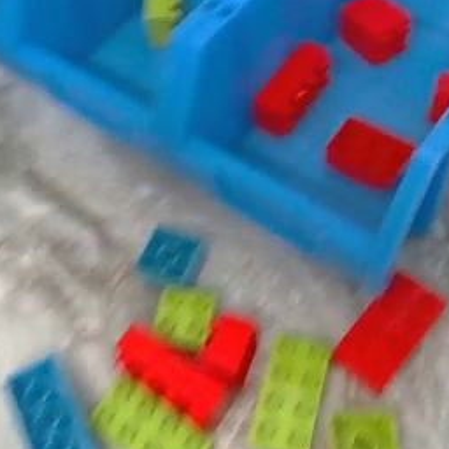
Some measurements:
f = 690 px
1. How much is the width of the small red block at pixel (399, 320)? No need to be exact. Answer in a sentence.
The estimated width of the small red block at pixel (399, 320) is 3 cm.
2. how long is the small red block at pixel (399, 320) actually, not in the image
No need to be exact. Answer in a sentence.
The longest visible dimension of the small red block at pixel (399, 320) is 6 cm.
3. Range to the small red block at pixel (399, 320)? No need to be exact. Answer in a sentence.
As far as I can tell, the small red block at pixel (399, 320) is 37 cm from the camera.
